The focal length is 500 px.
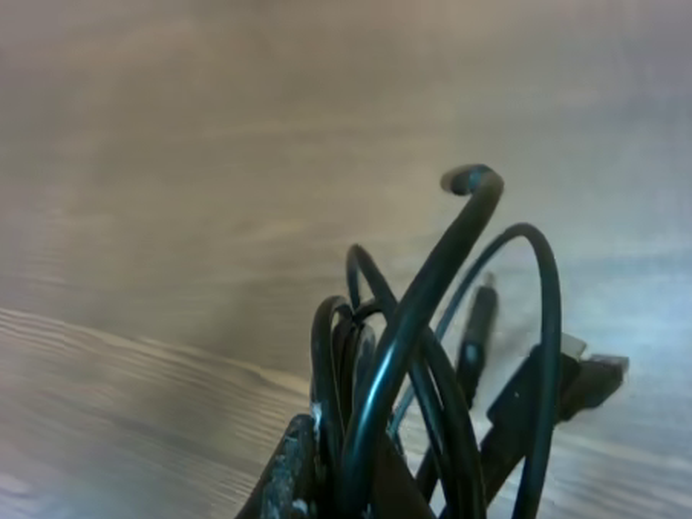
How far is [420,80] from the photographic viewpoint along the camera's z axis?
0.407 meters

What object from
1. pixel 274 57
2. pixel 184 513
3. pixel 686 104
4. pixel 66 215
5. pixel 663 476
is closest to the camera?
pixel 663 476

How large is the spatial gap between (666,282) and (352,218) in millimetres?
221

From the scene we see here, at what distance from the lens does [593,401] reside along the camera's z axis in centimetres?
29.1

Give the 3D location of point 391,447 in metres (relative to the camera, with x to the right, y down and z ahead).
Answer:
(0.007, 0.030, 0.079)

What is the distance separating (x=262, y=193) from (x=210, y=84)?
159 mm

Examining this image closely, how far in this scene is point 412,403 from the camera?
33.7 cm

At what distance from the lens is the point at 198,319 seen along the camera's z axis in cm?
44.7

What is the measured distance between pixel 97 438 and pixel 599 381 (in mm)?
432

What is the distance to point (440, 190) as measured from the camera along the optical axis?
0.372 m

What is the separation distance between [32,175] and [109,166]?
0.148 meters

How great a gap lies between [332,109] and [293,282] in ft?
0.518

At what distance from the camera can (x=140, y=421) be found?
0.445 meters

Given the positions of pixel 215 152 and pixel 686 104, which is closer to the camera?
pixel 686 104

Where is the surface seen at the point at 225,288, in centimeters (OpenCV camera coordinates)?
(-10.6, 2.6, 44.2)

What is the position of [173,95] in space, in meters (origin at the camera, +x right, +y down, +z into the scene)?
(-0.189, -0.180, 0.549)

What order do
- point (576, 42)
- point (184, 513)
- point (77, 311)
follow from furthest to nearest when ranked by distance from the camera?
point (77, 311) > point (184, 513) > point (576, 42)

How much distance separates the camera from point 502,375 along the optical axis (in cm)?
31.7

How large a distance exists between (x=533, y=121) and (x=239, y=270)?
267 millimetres

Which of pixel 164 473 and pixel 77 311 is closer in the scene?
pixel 164 473

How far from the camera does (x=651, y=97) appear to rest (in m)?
0.321

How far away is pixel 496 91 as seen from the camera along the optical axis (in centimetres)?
37.3

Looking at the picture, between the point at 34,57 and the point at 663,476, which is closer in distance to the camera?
the point at 663,476
